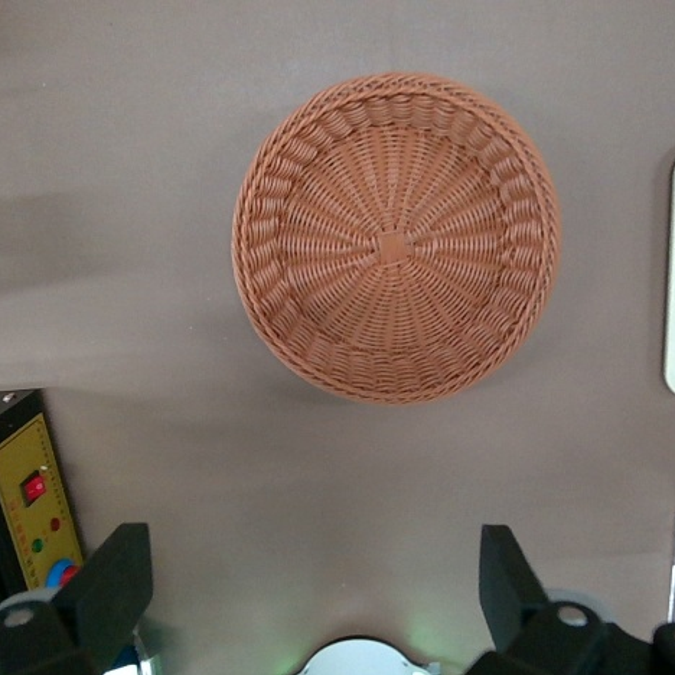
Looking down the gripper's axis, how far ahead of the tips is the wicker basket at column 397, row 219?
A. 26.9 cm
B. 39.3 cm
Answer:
B
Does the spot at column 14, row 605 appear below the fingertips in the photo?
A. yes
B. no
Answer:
A
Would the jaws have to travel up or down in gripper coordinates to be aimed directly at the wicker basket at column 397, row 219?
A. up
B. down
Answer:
A
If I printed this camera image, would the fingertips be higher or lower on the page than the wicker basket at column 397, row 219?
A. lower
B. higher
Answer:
A
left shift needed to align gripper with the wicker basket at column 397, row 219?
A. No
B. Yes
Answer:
A
